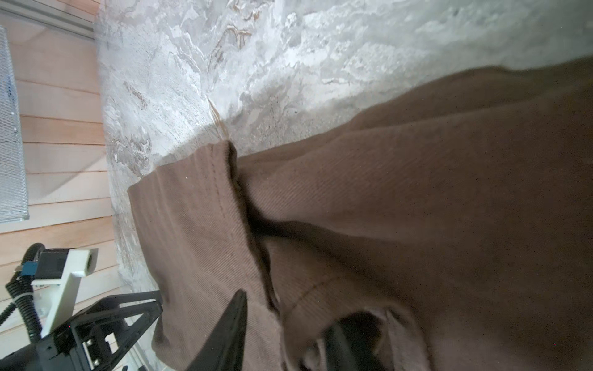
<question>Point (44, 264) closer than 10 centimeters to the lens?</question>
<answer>no</answer>
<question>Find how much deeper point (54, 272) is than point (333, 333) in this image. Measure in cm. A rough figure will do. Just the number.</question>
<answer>17</answer>
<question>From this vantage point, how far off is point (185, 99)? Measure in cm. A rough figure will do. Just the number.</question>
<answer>23</answer>
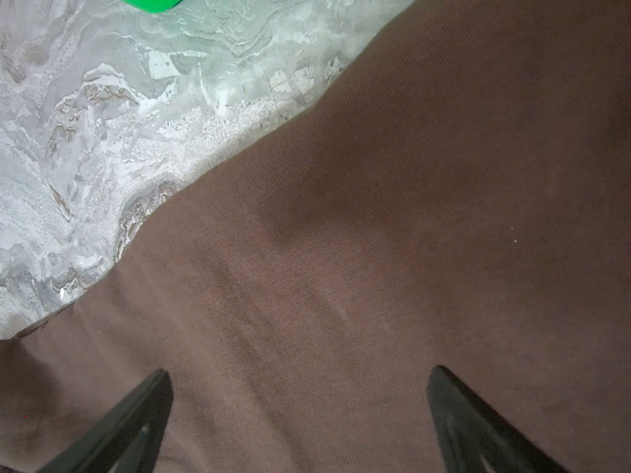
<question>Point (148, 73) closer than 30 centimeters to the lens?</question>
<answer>yes</answer>
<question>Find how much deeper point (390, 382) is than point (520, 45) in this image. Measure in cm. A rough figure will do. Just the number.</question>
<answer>3</answer>
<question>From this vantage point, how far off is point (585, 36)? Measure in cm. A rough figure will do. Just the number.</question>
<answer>12</answer>
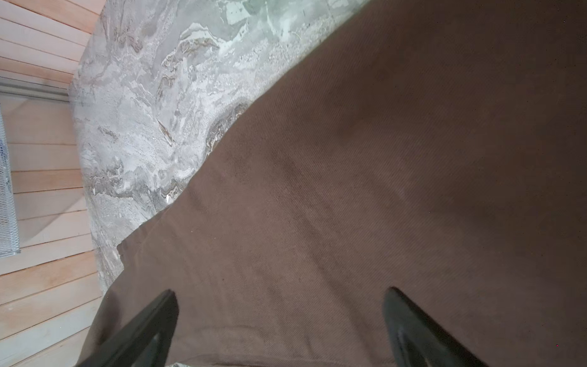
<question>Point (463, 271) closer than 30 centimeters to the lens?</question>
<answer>yes</answer>
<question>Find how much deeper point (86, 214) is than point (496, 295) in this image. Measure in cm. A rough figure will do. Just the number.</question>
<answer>49</answer>
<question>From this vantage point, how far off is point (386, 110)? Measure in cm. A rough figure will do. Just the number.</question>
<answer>14</answer>
